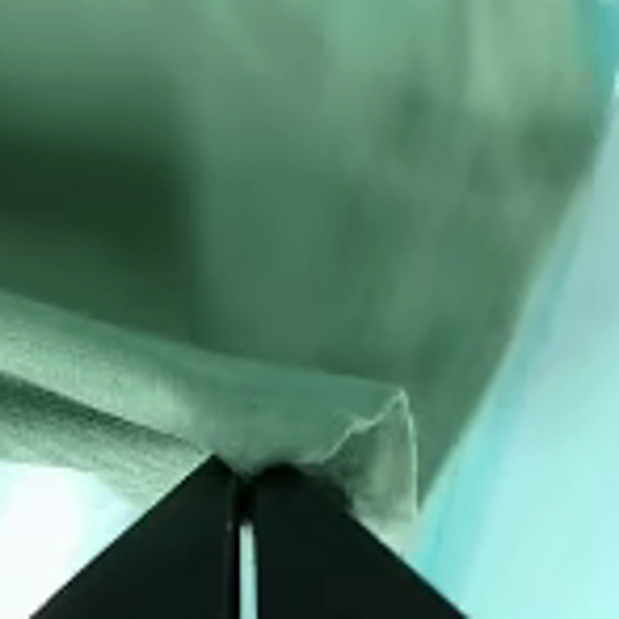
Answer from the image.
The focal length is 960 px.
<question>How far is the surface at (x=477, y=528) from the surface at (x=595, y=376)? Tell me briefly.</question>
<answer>approx 0.061 m</answer>
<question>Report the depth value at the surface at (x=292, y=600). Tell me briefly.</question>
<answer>About 0.112 m.</answer>
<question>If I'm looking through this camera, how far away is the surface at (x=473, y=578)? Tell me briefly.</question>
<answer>Roughly 0.306 m from the viewpoint.</answer>
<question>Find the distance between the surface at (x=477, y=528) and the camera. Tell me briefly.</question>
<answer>Maybe 0.298 m.</answer>
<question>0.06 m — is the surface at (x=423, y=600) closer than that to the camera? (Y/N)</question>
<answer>N</answer>
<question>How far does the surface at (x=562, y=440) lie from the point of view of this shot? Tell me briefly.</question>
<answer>About 0.281 m.</answer>
